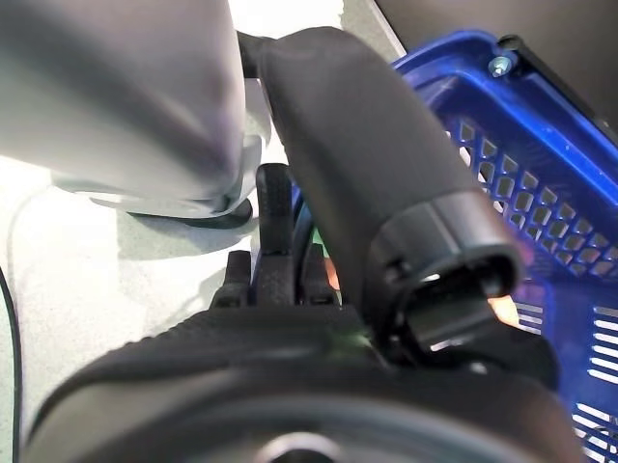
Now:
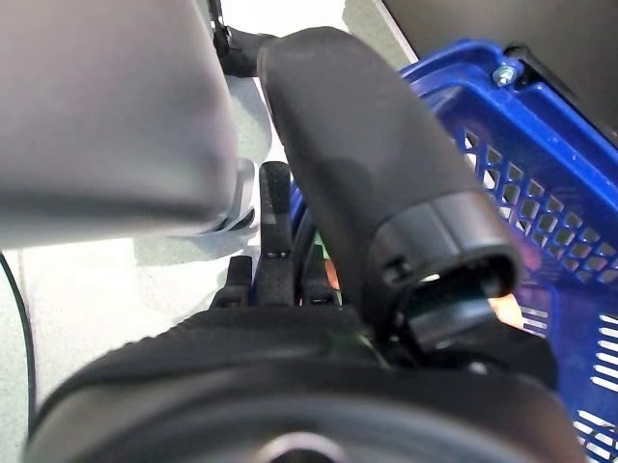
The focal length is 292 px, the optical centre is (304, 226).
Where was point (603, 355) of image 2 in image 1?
[600, 348]
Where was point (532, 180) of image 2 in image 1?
[526, 172]
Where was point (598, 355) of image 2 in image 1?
[594, 348]
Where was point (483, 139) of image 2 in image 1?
[478, 131]
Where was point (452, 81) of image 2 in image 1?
[448, 71]
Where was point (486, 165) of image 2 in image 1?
[481, 158]
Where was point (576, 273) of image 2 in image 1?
[570, 266]
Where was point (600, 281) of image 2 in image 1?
[593, 273]
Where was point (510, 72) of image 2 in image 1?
[505, 63]
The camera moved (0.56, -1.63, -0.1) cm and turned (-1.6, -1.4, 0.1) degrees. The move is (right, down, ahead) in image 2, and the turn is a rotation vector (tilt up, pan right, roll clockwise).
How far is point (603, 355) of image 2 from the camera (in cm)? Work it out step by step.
Match in image 1: (600, 348)
Lens distortion: small
Corrected for the turn = (600, 348) rotated by (1.6, 1.4, -0.1) degrees = (612, 341)
Shift in y = 341 - 355 = -14 px
Pixels from centre = 341 - 226 = 115 px
Depth = (focal length * move down - pixels from centre * move ahead) / shift = (292 * (-1.63) - 115 * (-0.1)) / (-14) = (-475.96 - (-11.5)) / (-14) = -464.46 / (-14) = 33.2 cm
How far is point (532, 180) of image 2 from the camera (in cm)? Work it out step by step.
Match in image 1: (526, 172)
Lens distortion: small
Corrected for the turn = (526, 172) rotated by (1.6, 1.4, -0.1) degrees = (539, 162)
Shift in y = 162 - 180 = -18 px
Pixels from centre = 162 - 226 = -64 px
Depth = (focal length * move down - pixels from centre * move ahead) / shift = (292 * (-1.63) - (-64) * (-0.1)) / (-18) = (-475.96 - 6.4) / (-18) = -482.36 / (-18) = 26.8 cm
